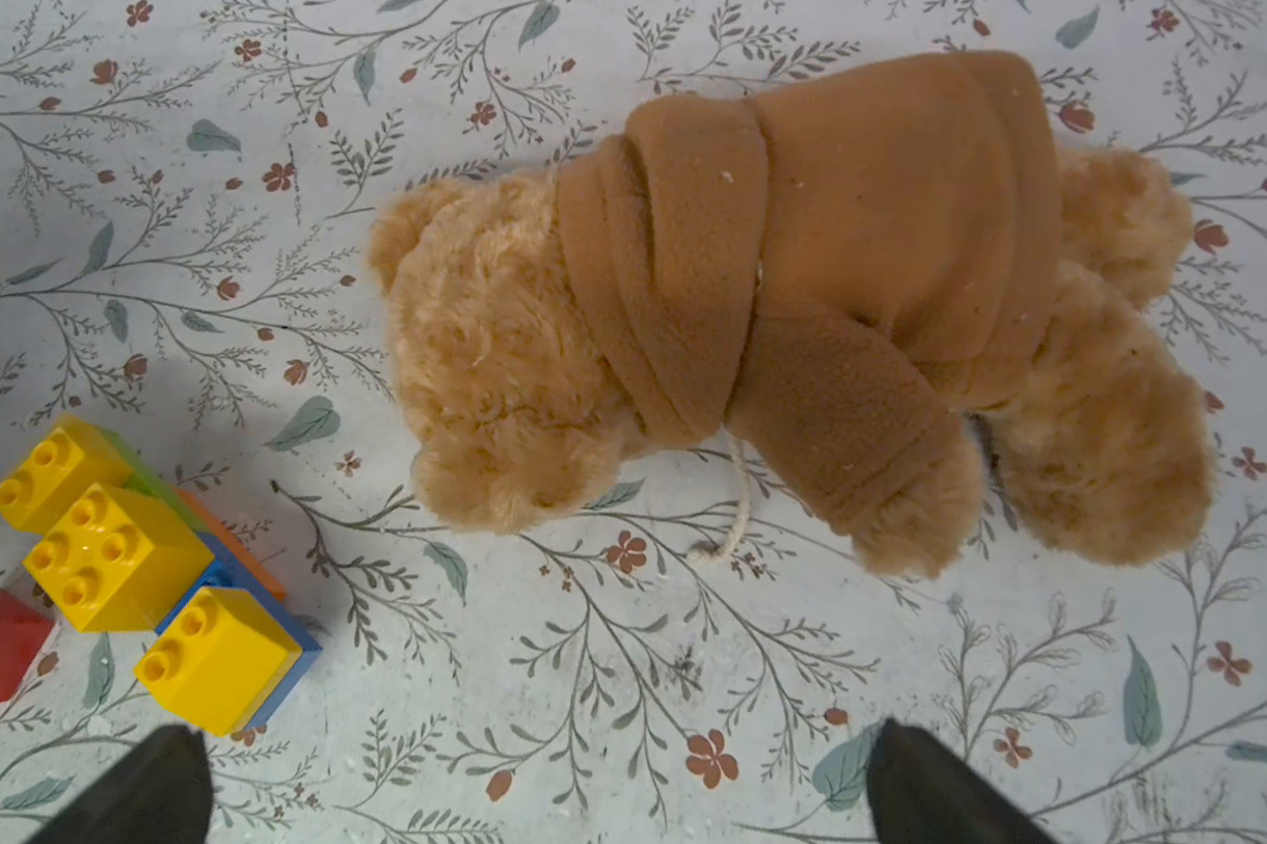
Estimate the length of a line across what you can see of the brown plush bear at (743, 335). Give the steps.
Real size ≈ 29.1 cm
Opposite edges: (396, 367), (1155, 298)
Size in the image = √((1155 − 396)² + (367 − 298)²) = 762 px
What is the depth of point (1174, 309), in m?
0.302
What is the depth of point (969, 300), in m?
0.205
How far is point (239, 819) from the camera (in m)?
0.267
